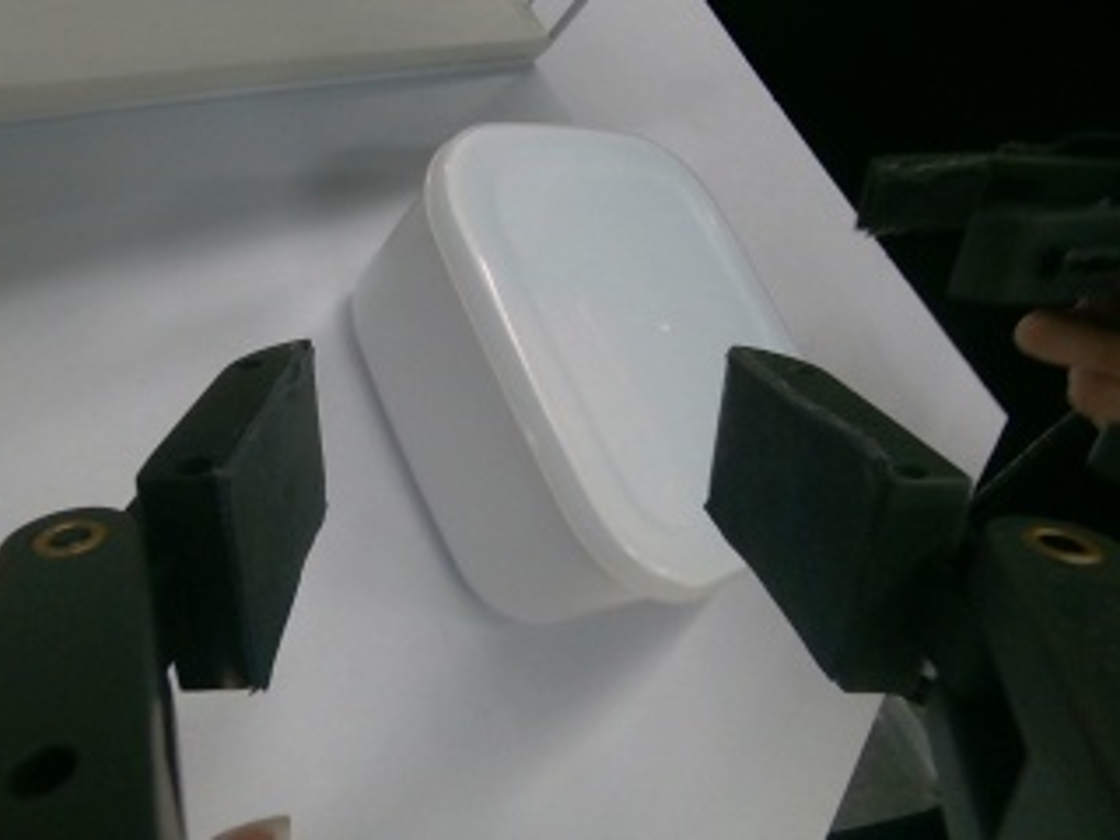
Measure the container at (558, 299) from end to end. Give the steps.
Physical size ≈ 11.6 cm
Opposite edges: (465, 136), (695, 596)
Size in the image = √((695 - 465)² + (596 - 136)²) = 514 px
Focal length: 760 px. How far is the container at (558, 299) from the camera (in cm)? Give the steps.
Depth = focal length × physical size / size in the image = 760 × 11.6 / 514 = 17.2 cm
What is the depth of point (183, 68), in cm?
20.8
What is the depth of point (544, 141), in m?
0.198
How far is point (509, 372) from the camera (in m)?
0.163
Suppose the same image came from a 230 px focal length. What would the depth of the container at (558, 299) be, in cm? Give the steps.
Depth = focal length × physical size / size in the image = 230 × 11.6 / 514 = 5.2 cm
